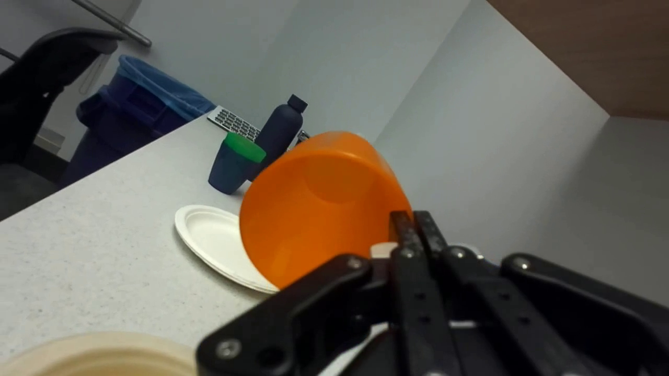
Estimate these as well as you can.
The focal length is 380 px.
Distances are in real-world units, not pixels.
The estimated distance from the point at (288, 213) to the point at (47, 160) is 226.7 centimeters.
The distance from the point at (85, 34) to the point at (170, 315) is 104.6 centimeters.
The picture puts the point at (288, 213) at a depth of 19.1 centimeters.
distance from the point at (207, 138) to the point at (36, 23) is roughly 124.0 centimeters
